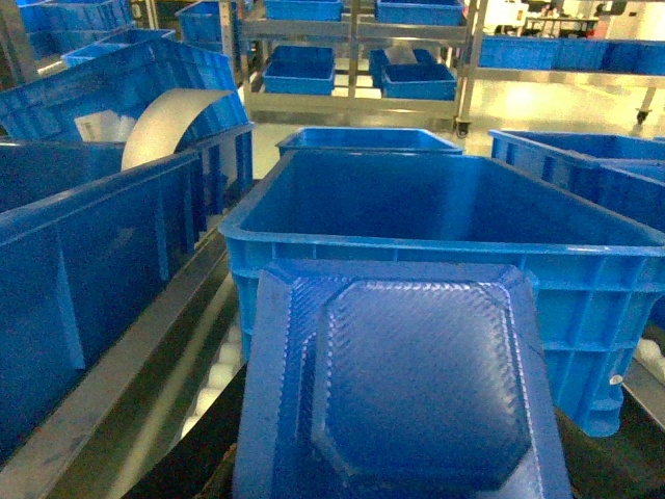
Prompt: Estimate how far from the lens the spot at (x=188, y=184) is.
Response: 0.60 m

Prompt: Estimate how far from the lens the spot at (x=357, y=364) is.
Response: 0.06 m

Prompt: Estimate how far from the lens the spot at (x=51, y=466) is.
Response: 0.27 m

